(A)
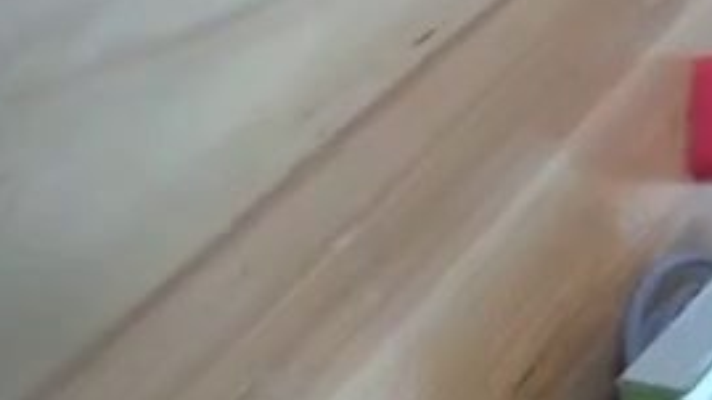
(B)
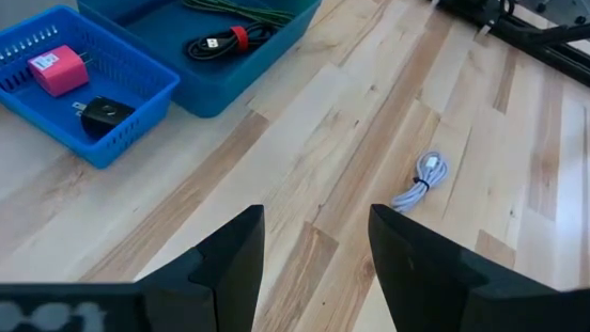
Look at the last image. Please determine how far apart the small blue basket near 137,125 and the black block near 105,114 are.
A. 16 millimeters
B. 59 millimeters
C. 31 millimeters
C
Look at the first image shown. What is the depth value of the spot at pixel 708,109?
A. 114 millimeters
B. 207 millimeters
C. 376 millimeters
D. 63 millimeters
B
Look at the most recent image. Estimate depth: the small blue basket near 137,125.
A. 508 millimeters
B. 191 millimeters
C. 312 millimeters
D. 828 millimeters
C
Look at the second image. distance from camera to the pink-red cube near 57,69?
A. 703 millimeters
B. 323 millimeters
B
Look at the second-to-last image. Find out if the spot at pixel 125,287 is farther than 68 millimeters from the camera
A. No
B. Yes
B
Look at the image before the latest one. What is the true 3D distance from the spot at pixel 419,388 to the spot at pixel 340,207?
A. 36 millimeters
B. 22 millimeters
A
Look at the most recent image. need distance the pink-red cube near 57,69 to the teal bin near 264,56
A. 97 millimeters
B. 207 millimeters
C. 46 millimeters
B
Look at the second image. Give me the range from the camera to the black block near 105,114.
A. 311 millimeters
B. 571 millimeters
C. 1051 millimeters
A
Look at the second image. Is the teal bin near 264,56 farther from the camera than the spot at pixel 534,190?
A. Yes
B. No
B
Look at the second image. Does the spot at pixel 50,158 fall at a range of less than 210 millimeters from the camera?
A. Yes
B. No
B
